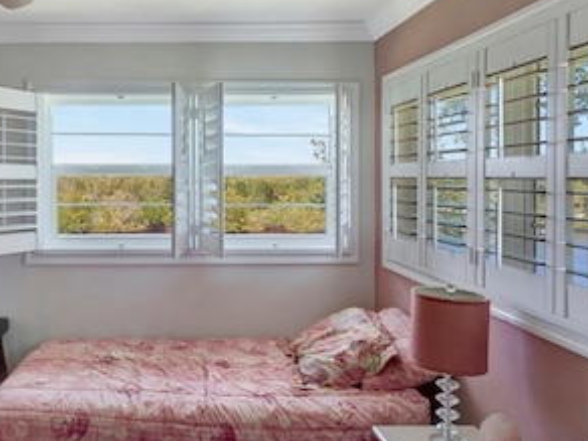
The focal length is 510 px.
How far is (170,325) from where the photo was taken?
124 inches

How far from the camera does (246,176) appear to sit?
3271 millimetres

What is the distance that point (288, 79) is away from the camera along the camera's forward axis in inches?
128

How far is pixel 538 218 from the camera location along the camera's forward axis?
2022 mm

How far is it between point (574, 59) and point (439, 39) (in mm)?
894

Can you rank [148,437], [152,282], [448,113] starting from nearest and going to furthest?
1. [148,437]
2. [448,113]
3. [152,282]

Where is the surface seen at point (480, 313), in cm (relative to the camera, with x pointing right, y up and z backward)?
(60, -31, -202)

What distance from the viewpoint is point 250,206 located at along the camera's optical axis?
3289 mm

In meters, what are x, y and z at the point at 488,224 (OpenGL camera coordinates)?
(0.72, -0.01, -2.30)

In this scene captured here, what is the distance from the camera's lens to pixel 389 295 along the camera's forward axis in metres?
3.23

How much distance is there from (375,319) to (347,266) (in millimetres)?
568

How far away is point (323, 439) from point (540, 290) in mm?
972

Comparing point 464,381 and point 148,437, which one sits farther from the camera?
point 464,381

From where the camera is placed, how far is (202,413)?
215cm

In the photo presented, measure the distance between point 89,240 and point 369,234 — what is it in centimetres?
176

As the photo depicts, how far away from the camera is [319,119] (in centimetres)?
340

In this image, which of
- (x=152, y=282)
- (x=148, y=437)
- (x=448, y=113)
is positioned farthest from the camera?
(x=152, y=282)

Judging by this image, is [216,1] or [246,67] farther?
[246,67]

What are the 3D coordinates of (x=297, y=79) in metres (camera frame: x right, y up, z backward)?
(-0.01, 0.88, -3.26)

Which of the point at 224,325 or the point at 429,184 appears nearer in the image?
the point at 429,184

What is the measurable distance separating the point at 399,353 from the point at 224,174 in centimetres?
142

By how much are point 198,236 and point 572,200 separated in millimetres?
1941

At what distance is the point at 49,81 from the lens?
114 inches
